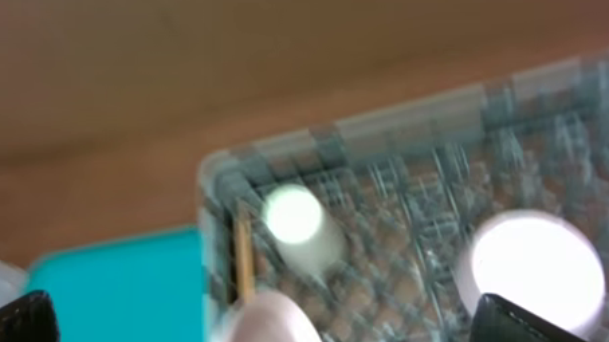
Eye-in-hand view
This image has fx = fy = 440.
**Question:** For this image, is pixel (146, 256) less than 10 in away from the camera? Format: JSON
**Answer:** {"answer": false}

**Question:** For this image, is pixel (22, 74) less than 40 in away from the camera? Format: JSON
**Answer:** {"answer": true}

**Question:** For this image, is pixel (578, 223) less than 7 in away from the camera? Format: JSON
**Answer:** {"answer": false}

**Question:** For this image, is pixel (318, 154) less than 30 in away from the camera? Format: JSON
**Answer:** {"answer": true}

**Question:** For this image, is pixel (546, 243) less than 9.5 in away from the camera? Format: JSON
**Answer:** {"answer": false}

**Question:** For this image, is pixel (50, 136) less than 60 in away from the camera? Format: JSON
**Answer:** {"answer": true}

